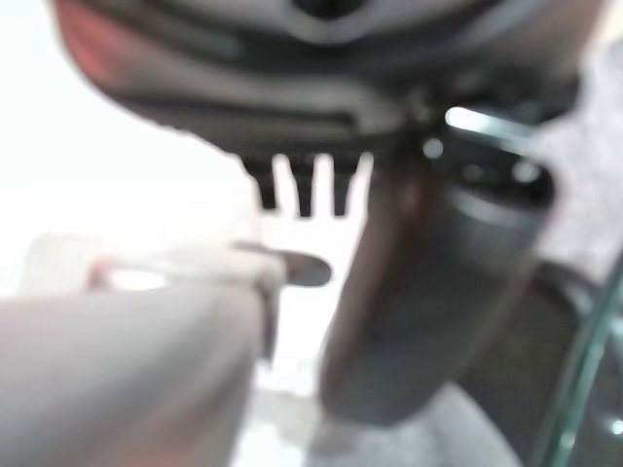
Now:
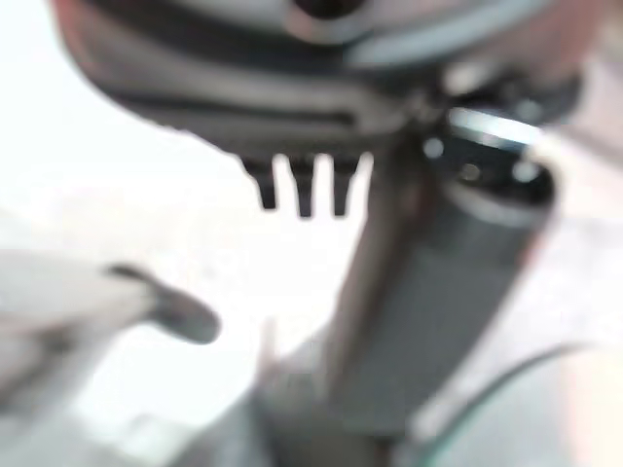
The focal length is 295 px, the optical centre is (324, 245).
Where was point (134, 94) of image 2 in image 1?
on the gripper
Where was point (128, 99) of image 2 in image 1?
on the gripper
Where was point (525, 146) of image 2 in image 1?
on the gripper
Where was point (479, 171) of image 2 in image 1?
on the gripper
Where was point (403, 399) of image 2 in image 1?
on the gripper
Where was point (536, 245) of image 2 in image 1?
on the gripper
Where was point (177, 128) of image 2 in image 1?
on the gripper
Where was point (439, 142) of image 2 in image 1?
on the gripper
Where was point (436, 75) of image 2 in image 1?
on the gripper
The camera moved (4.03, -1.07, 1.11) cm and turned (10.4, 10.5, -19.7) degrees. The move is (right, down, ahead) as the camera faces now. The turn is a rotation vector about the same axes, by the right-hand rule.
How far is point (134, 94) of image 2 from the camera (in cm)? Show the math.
In image 1: it moves with the camera, so can't triangulate
Depth ≈ 4.7 cm
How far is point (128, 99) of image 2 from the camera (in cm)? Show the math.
In image 1: it moves with the camera, so can't triangulate
Depth ≈ 4.8 cm
